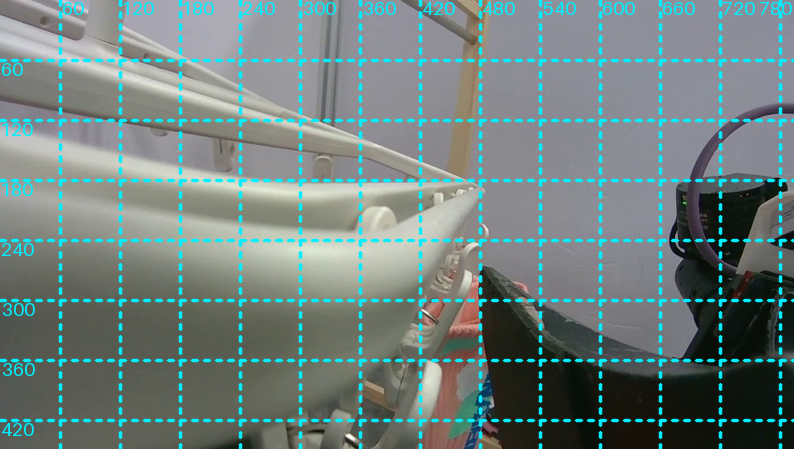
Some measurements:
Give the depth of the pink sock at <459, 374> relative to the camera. Depth: 21.7 cm.
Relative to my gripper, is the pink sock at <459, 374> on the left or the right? Hmm, right.
